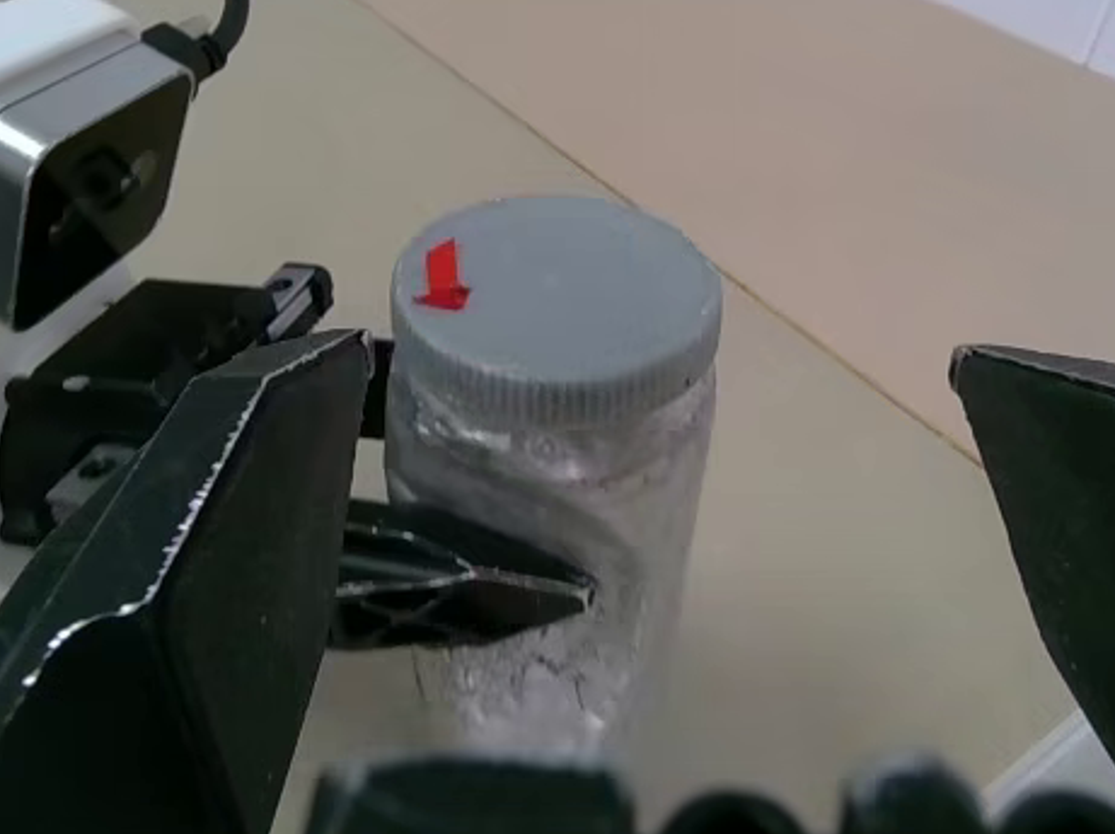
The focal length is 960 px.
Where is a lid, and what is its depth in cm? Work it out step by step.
Position in the image: (542, 310)
Edge pixels: (393, 311), (719, 311)
Size in pixels = 719 - 393 = 326 px
Real size ≈ 4.8 cm
Depth = focal length · real size / size in pixels = 960 · 4.8 / 326 = 14.1 cm
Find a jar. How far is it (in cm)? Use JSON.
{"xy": [552, 385], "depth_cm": 12.9}
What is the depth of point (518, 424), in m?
0.134
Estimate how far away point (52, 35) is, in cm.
14.8
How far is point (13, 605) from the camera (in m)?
0.058
